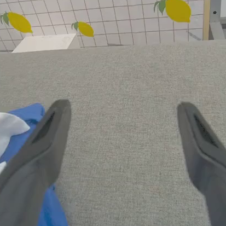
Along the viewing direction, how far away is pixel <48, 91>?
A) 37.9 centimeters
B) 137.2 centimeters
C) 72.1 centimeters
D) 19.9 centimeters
A) 37.9 centimeters
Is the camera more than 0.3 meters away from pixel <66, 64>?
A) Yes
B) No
A) Yes
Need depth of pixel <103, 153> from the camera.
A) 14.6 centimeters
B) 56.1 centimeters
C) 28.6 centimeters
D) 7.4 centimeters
C) 28.6 centimeters
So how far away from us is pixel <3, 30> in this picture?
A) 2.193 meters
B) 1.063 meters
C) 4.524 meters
B) 1.063 meters
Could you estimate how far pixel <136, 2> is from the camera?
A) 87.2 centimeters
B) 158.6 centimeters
A) 87.2 centimeters
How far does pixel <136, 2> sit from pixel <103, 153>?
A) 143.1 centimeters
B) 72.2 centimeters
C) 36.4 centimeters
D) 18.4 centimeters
B) 72.2 centimeters
